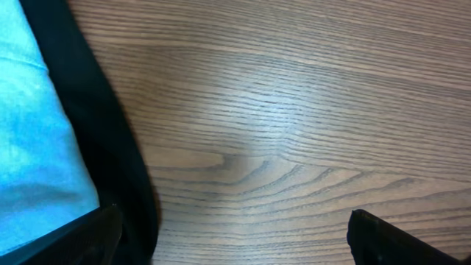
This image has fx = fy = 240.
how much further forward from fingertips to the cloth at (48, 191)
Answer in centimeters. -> 5.5
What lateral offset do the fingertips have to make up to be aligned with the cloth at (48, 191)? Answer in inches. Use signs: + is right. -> -5.0
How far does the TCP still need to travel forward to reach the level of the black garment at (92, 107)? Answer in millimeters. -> 101
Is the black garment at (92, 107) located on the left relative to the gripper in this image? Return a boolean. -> true
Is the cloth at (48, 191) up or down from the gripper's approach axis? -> down
